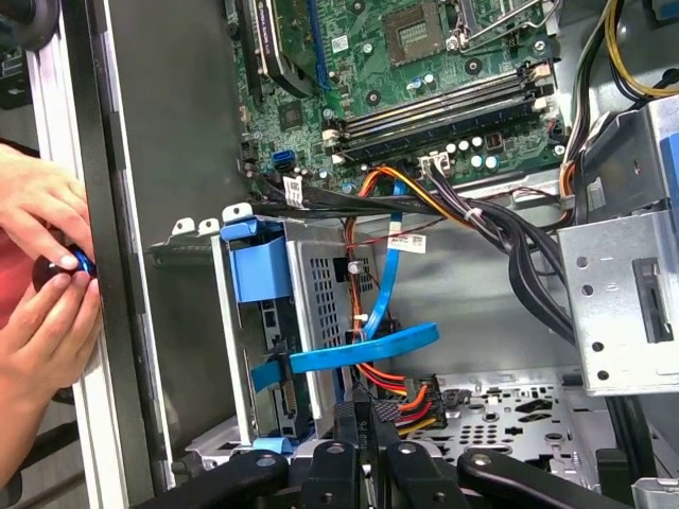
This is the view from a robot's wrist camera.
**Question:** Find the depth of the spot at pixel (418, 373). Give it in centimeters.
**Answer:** 33.4 centimeters.

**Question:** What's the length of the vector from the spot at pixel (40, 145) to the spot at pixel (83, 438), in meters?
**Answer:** 0.351 meters.

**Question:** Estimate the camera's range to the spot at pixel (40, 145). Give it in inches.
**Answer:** 19.8 inches.

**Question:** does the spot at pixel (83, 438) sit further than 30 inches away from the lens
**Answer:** No.

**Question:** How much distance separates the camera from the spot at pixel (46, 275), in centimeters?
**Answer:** 41.7 centimeters.

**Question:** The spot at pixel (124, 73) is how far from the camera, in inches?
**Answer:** 9.0 inches.

